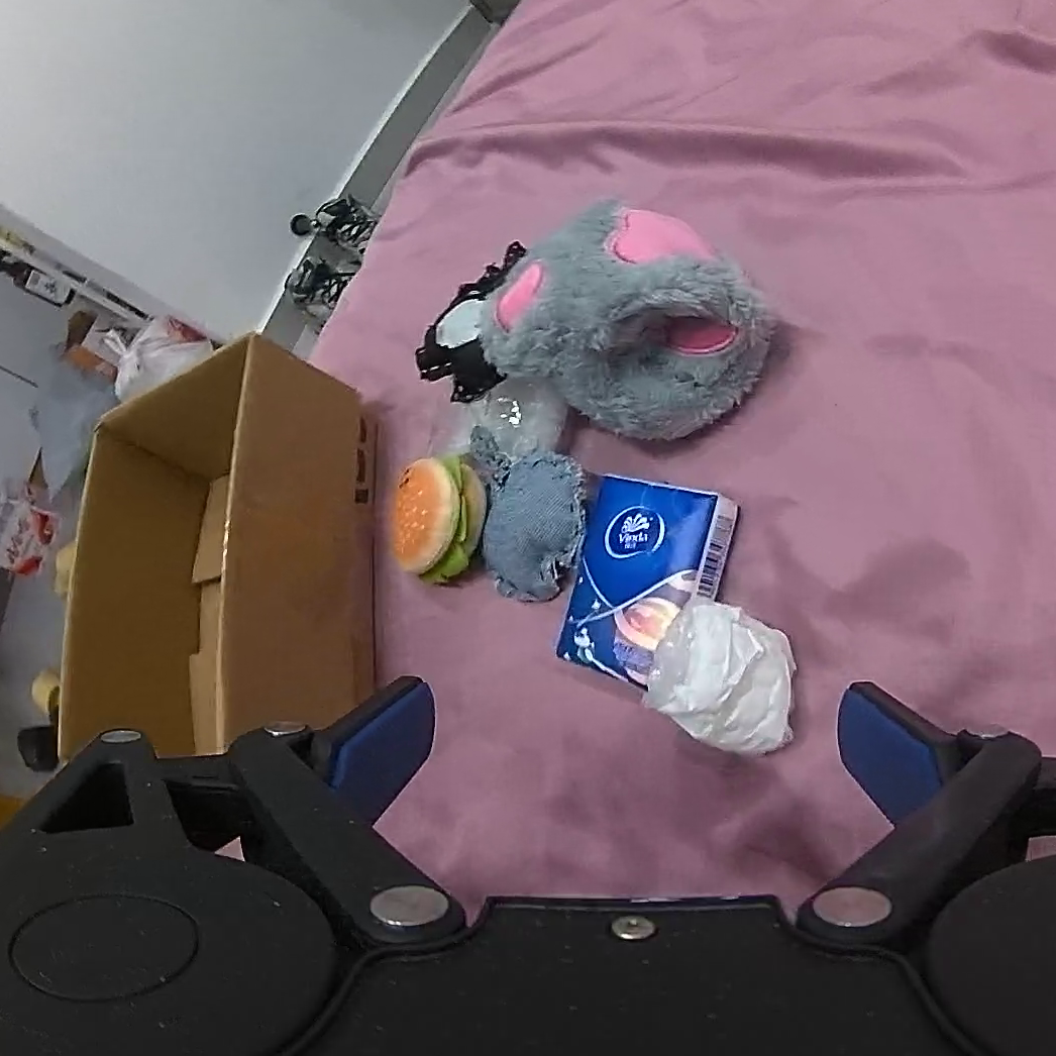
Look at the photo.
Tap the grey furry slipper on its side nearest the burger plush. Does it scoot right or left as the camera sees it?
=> Right.
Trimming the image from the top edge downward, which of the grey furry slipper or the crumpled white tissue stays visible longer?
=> The crumpled white tissue.
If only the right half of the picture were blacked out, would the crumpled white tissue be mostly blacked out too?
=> Yes.
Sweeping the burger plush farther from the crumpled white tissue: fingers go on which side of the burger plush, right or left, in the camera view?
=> Right.
